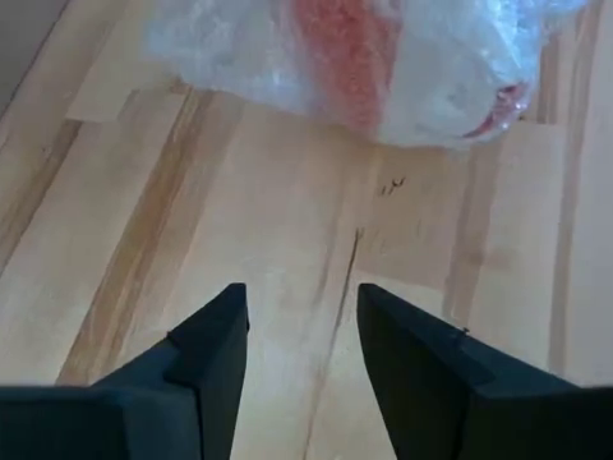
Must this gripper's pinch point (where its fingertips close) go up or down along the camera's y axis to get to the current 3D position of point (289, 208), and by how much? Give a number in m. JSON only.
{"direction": "up", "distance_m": 0.032}

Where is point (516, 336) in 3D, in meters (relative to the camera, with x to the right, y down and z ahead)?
(0.093, 0.047, 0.191)

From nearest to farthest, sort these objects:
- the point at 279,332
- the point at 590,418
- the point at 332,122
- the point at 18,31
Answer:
the point at 590,418 < the point at 279,332 < the point at 332,122 < the point at 18,31

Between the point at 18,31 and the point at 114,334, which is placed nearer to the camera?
the point at 114,334

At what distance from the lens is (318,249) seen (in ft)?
0.710

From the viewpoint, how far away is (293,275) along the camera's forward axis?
21.3 centimetres

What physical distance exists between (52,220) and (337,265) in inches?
7.01

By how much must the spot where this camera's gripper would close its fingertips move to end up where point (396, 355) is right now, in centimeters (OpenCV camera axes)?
(1.8, 0.4, -2.7)

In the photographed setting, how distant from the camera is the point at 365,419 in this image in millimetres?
184

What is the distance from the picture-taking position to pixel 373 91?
21.3 centimetres

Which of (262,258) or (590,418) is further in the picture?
(262,258)

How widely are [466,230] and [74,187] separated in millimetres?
232

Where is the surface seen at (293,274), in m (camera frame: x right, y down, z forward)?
(-0.007, 0.023, 0.213)

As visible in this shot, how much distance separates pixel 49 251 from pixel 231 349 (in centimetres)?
21.3

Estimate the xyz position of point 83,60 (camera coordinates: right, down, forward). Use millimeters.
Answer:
(-168, -128, 297)

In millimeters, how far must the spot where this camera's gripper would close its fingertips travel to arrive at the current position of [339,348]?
95

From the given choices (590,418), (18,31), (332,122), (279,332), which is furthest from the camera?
(18,31)

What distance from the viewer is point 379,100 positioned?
215 mm

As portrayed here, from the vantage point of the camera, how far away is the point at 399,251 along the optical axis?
0.694ft

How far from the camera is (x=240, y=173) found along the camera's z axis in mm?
241

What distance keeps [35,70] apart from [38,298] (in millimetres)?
187

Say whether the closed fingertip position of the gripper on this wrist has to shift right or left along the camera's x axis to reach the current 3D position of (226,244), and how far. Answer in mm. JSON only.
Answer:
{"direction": "left", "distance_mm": 44}

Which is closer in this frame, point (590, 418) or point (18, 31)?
point (590, 418)

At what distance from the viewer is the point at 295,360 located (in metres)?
0.196

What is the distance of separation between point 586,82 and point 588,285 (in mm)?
115

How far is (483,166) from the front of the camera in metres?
0.224

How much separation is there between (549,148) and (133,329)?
0.775ft
